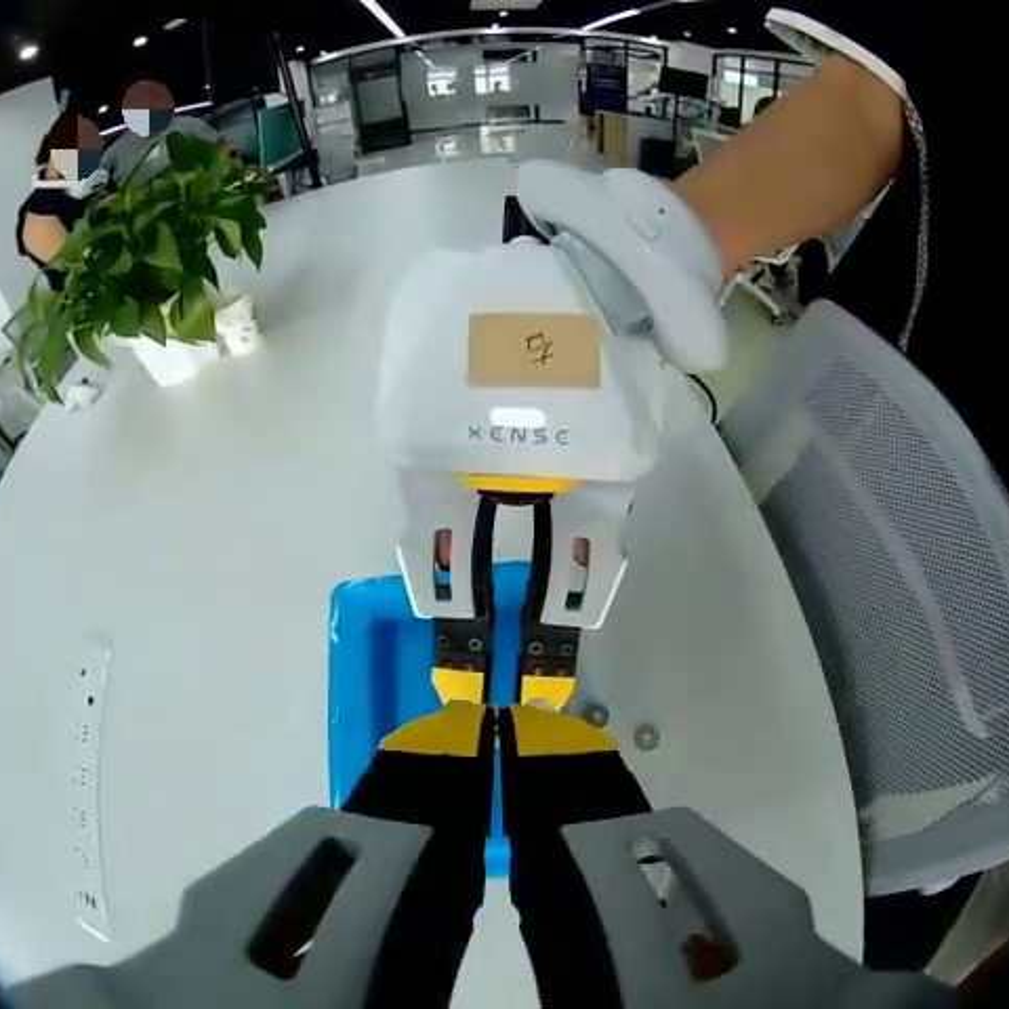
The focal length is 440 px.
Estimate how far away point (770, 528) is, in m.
0.34
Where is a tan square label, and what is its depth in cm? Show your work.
Position in the image: (534, 352)
Endpoints: (469, 351), (598, 351)
Size in pixels = 598 - 469 = 129 px
Real size: about 2.4 cm
Depth = focal length * real size / size in pixels = 440 * 2.4 / 129 = 8.2 cm
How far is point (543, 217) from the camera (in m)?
0.08
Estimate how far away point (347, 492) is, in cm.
35.1
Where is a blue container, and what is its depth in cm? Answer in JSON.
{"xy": [381, 688], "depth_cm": 25.1}
